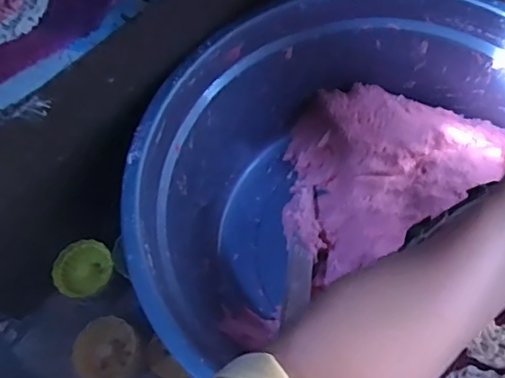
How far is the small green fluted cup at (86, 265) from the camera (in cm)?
56.8
